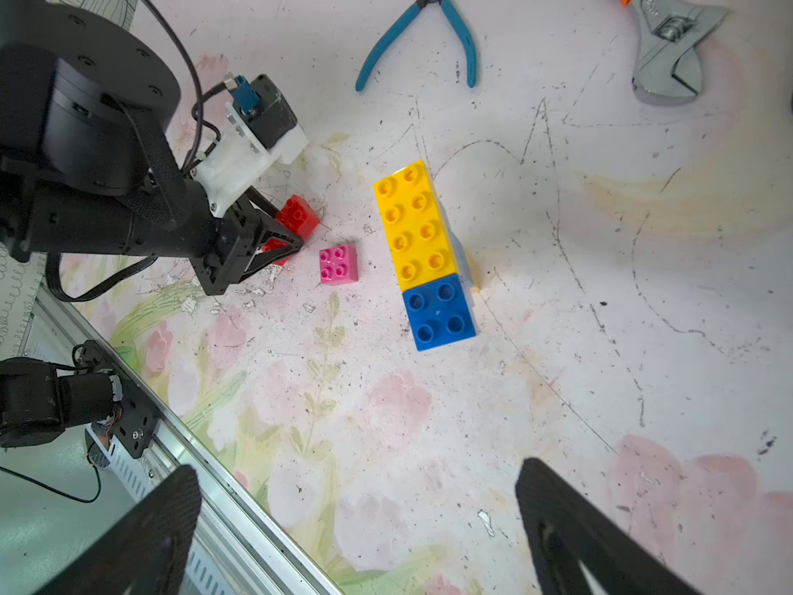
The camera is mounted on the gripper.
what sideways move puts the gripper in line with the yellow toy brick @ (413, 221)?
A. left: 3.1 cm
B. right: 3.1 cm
B
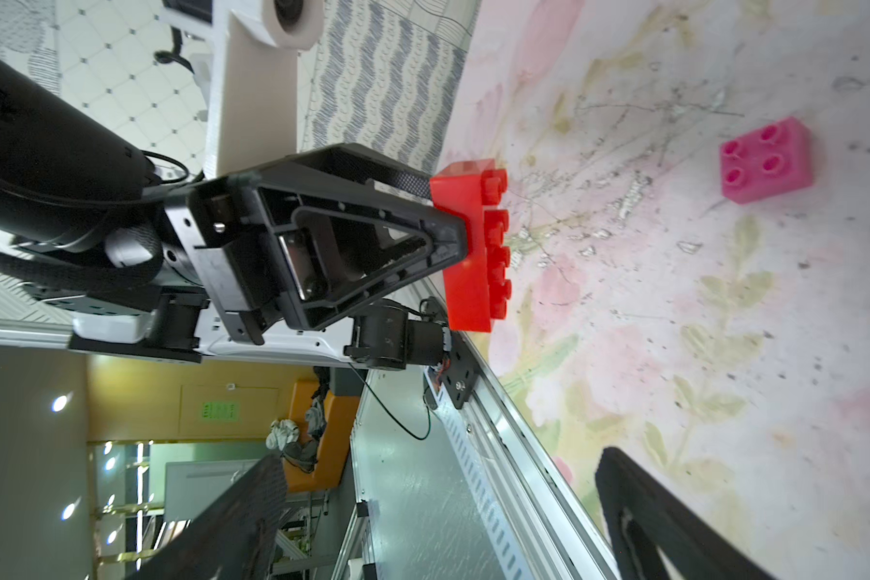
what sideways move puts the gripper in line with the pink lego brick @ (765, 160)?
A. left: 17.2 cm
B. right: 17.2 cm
B
